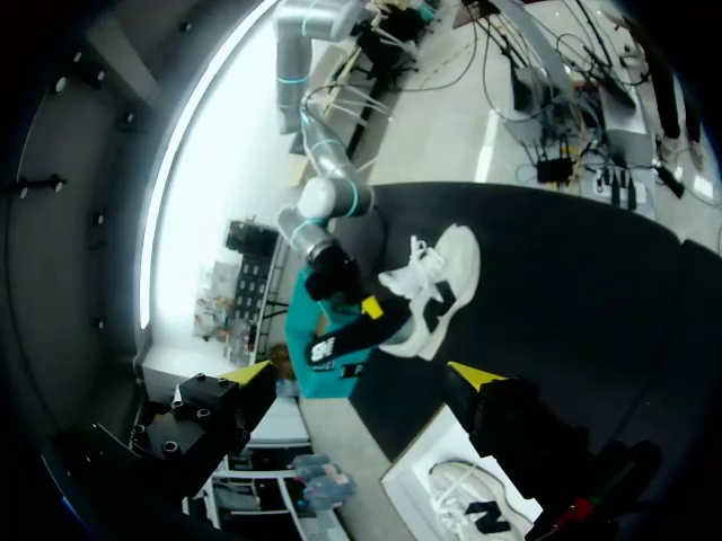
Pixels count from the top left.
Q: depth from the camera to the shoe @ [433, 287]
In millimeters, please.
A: 418 mm
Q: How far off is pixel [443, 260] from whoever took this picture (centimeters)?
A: 42.1 cm
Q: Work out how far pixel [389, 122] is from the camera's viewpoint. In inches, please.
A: 99.9 in
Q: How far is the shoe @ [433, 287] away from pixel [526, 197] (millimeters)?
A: 250 mm
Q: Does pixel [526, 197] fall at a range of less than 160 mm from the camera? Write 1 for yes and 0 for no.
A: 0
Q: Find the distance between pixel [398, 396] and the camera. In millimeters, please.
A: 531 mm
